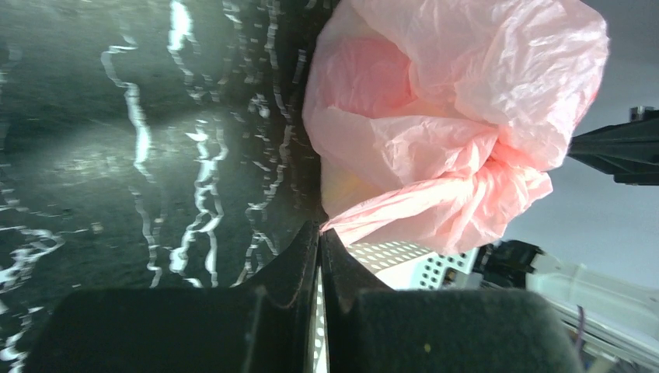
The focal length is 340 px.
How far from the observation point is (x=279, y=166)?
0.965 ft

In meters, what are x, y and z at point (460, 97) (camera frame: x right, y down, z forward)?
(0.077, -0.052, 0.189)

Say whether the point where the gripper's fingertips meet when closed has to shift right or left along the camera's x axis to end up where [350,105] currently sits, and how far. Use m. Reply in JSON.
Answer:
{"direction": "right", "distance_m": 0.021}

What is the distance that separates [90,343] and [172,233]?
0.232 metres

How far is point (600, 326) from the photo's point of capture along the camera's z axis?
77.0cm

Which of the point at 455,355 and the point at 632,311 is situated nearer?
the point at 455,355

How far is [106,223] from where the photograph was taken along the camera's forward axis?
20.9cm

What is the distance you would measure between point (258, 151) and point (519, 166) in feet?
0.619

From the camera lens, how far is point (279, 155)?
0.290m

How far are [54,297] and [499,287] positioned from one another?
66.5 cm

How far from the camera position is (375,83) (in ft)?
0.734

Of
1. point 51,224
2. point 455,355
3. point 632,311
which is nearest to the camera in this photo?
point 455,355

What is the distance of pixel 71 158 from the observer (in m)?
0.186

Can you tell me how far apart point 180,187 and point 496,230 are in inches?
8.50

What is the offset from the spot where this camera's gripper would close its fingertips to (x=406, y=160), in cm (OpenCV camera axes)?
(5.1, -3.5, 4.6)

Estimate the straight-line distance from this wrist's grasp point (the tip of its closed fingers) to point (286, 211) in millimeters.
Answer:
172

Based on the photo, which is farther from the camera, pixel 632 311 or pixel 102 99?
pixel 632 311

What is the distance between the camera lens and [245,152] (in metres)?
0.266

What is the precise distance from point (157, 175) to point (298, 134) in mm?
122

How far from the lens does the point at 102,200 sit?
204 mm

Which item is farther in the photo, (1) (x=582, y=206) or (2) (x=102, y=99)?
(1) (x=582, y=206)

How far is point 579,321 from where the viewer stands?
2.529 ft

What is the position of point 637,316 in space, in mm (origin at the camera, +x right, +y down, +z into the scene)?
(459, 185, 485)

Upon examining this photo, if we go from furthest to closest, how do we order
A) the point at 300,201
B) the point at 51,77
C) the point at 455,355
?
the point at 300,201 → the point at 51,77 → the point at 455,355

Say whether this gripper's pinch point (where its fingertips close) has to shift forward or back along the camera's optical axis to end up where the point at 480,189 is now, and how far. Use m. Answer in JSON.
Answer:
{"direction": "forward", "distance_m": 0.055}

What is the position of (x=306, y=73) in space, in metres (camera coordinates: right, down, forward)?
(-0.014, -0.098, 0.282)

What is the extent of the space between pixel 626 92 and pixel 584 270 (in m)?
0.377
